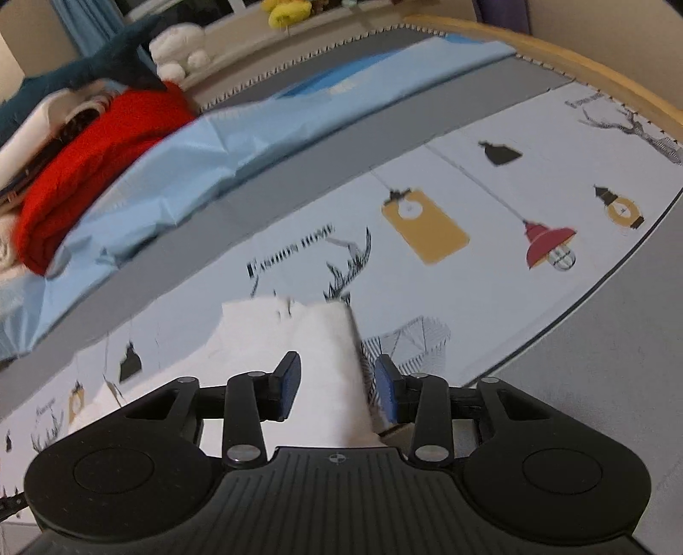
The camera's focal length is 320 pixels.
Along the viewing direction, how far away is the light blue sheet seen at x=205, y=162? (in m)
Roughly 0.514 m.
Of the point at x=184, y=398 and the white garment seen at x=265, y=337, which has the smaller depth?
The point at x=184, y=398 is closer to the camera.
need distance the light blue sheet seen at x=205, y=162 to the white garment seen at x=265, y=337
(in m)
~0.367 m
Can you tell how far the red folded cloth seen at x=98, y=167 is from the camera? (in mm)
Maybe 482 mm.
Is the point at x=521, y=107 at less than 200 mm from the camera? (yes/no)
No.
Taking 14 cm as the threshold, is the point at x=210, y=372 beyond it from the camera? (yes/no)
Yes.
